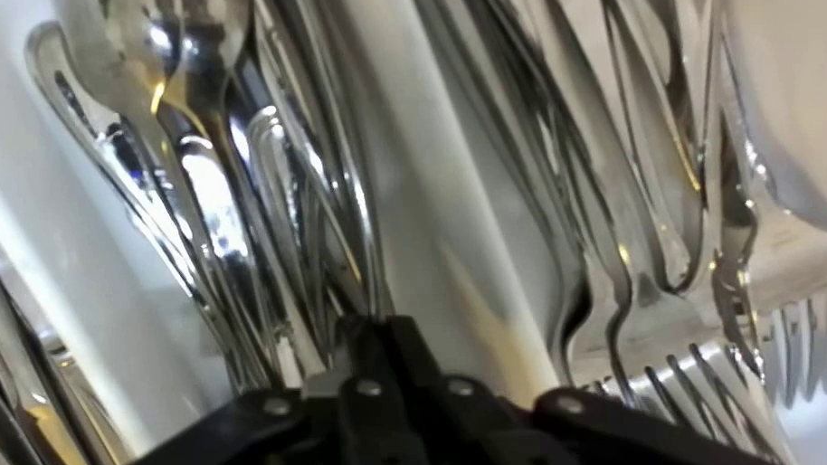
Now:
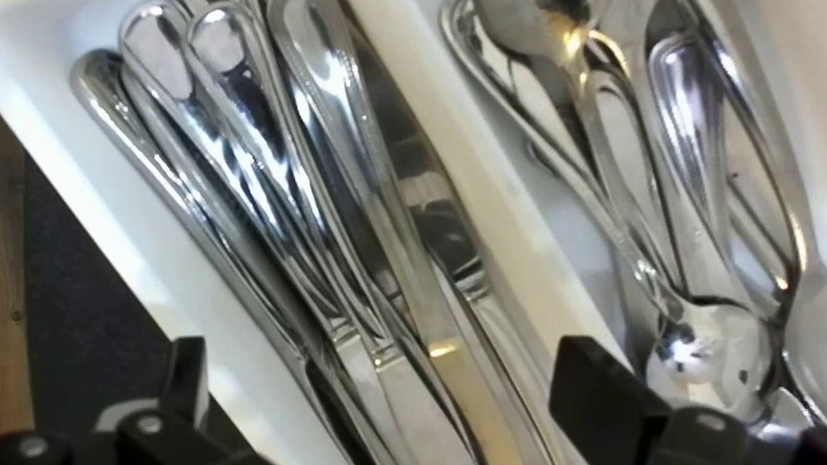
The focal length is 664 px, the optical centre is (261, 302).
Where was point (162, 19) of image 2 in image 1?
out of view
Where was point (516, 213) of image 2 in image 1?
[43, 293]
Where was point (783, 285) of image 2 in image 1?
hidden
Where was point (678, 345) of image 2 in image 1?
hidden
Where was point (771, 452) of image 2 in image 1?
on the gripper
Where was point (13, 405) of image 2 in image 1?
out of view
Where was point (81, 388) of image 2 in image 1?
out of view
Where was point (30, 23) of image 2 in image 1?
out of view
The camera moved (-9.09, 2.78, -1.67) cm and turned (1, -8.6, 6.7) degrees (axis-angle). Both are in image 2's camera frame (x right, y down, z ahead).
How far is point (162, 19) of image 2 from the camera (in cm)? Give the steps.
In image 1: out of view, so can't triangulate
Depth by eye ~ 19.2 cm
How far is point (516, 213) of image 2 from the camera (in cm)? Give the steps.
In image 1: (43, 293)
Lens distortion: small
Without the rotation = (43, 293) rotated by (-1, 8.6, -6.7) degrees = (150, 324)
Disparity in x = 150 - 516 = -366 px
Pixels from centre = 150 - 261 = -111 px
Depth = (focal length * move right - pixels from centre * move ahead) / disparity = (664 * (-9.09) - (-111) * (-1.67)) / (-366) = (-6035.76 - 185.37) / (-366) = -6221.13 / (-366) = 17.0 cm
